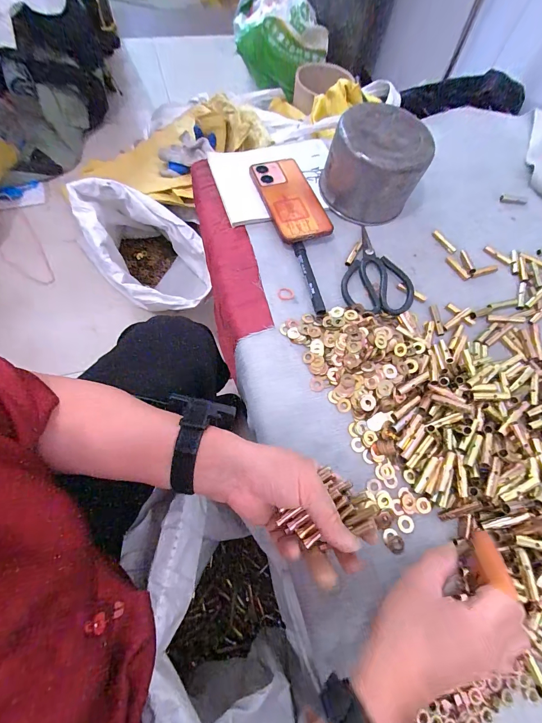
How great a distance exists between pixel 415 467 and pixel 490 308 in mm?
249

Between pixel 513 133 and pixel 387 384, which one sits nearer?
pixel 387 384

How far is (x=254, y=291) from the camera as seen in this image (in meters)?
0.43

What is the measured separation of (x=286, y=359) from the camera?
398 mm

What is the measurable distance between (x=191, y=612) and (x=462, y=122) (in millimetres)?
916

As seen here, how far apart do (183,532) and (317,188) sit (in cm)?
50.6

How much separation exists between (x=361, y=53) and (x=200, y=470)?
5.446 feet

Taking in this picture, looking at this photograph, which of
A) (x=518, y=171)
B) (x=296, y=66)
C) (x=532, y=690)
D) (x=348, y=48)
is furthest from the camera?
(x=348, y=48)

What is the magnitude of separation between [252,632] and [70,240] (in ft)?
3.21

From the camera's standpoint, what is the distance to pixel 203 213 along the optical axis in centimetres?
47.3

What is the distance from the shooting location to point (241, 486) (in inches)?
11.07

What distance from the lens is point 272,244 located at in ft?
1.49

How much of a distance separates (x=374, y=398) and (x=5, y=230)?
3.453 ft

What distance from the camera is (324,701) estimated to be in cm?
23.5

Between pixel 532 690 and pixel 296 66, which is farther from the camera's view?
pixel 296 66

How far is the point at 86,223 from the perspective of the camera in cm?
61.7

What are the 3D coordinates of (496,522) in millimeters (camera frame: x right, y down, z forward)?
(226, 160, 325)

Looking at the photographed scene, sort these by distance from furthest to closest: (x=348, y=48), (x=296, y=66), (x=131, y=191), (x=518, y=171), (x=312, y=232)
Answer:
(x=348, y=48), (x=296, y=66), (x=131, y=191), (x=518, y=171), (x=312, y=232)

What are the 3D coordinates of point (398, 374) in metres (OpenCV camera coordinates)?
(0.147, 0.016, 0.376)

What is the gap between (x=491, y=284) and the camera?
45.8cm

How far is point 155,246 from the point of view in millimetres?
902

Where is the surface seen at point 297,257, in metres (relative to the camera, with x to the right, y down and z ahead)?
(0.037, -0.143, 0.448)

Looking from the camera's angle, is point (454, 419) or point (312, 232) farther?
point (312, 232)
